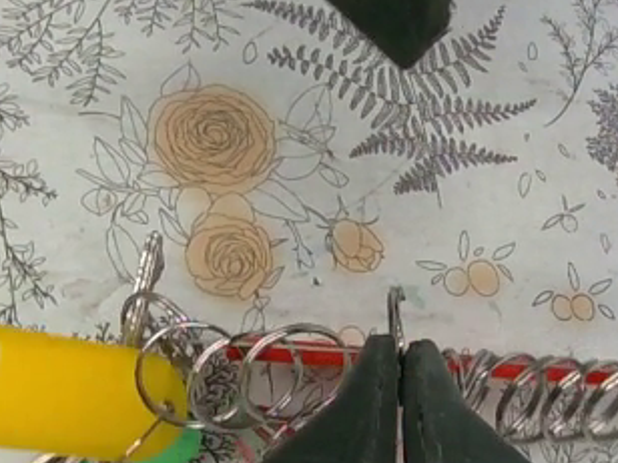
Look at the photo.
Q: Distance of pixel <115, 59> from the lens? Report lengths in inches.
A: about 10.4 inches
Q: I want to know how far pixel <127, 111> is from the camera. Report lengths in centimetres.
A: about 25.7 centimetres
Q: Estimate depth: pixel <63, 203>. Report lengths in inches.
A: about 9.5 inches
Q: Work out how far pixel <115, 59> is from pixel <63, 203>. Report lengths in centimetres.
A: about 5.3 centimetres
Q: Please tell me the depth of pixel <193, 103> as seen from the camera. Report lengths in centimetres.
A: about 26.2 centimetres
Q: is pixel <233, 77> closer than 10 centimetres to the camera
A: no
